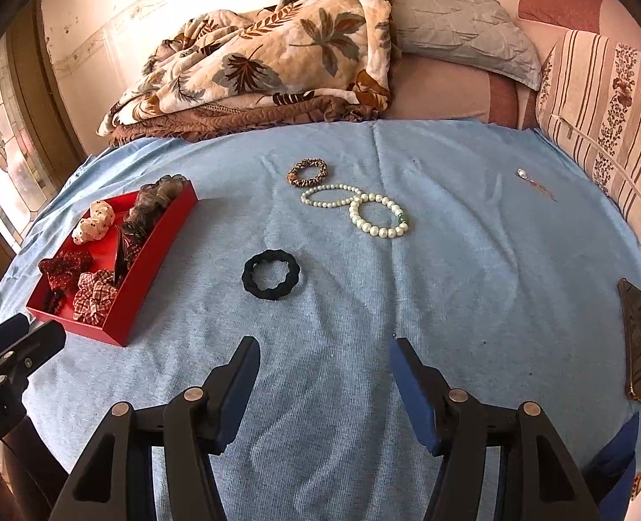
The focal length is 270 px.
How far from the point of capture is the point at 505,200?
0.284 m

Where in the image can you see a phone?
(640, 341)

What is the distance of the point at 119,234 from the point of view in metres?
0.243

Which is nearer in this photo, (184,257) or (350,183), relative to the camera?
(184,257)

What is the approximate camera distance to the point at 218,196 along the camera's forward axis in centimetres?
35.1

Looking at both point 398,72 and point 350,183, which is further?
point 398,72

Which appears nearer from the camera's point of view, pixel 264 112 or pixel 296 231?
pixel 296 231

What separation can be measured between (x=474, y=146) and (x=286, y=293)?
41.5 cm

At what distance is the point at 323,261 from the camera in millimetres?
251

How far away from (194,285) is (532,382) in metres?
0.316

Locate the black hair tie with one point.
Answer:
(271, 275)

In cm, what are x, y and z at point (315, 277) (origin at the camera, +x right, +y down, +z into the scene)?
(-0.5, 1.5, 23.8)

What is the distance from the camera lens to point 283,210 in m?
0.311

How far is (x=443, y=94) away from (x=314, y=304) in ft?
1.819

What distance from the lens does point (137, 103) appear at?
1.598 ft

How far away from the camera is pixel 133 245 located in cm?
24.5

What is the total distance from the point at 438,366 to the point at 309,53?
0.544m

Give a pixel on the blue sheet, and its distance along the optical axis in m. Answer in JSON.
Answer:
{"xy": [459, 276], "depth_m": 0.219}

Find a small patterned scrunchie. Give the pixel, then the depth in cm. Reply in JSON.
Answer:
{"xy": [307, 173], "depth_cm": 35.9}

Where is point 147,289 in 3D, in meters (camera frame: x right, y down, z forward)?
(-0.186, 0.029, 0.241)

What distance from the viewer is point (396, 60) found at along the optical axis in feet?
1.310
